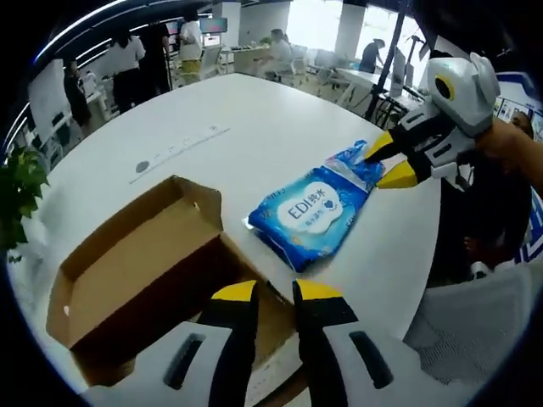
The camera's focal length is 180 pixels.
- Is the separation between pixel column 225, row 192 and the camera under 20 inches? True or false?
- True.
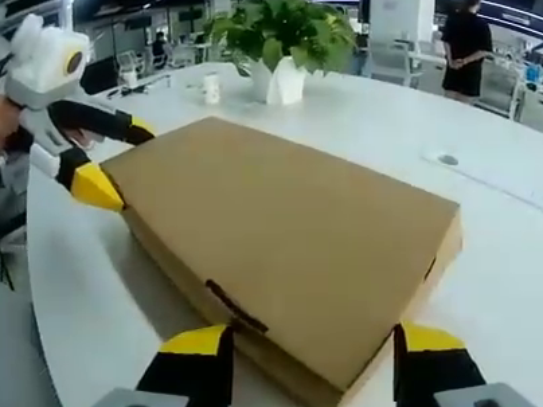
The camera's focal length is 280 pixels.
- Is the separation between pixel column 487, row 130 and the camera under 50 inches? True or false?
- True.
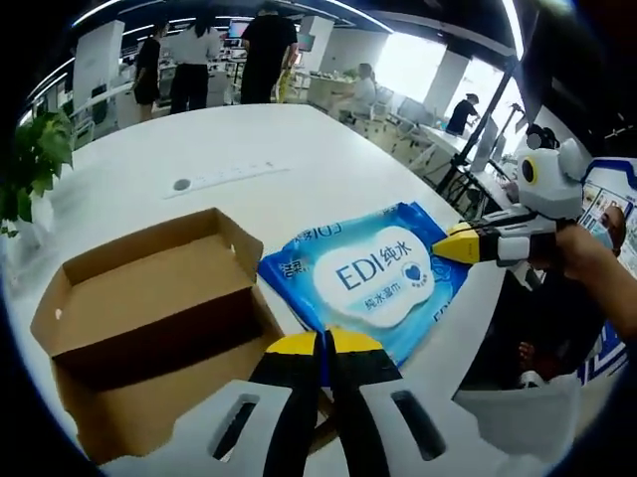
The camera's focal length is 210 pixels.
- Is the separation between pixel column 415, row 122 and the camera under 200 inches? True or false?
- True.
